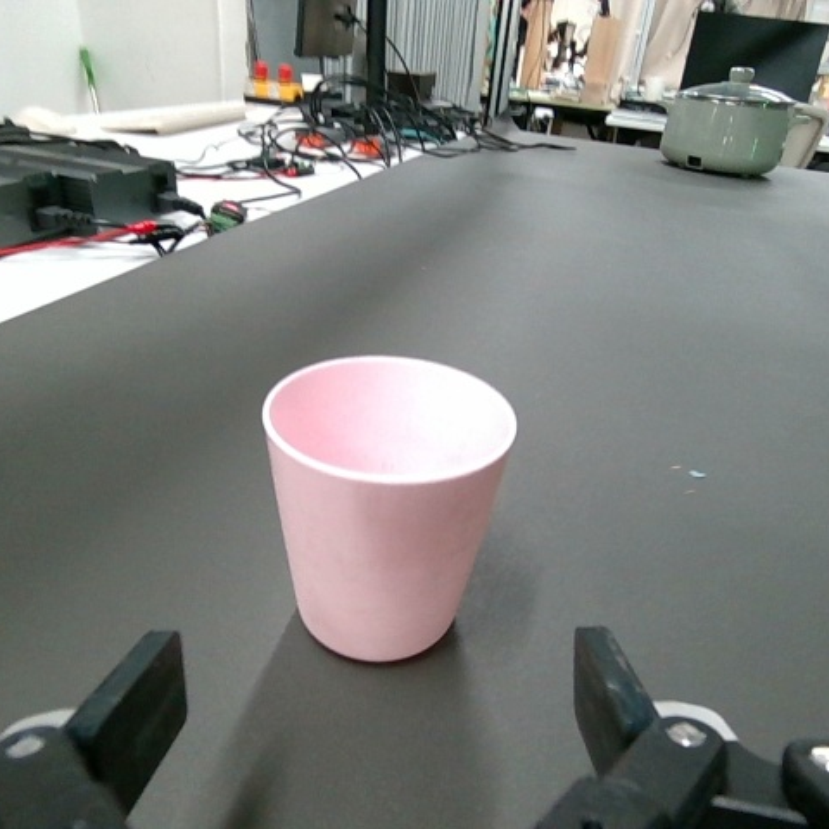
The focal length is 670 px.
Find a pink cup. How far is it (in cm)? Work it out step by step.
Position in the image: (387, 448)
Endpoints: (379, 356), (426, 646)
Size in pixels = √((426 − 379)² + (646 − 356)²) = 294 px
True size ≈ 10.0 cm
Distance = focal length × true size ÷ size in pixels = 670 × 10.0 ÷ 294 = 22.8 cm
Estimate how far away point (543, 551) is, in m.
0.279
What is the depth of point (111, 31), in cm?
249.9
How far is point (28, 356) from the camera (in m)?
0.391
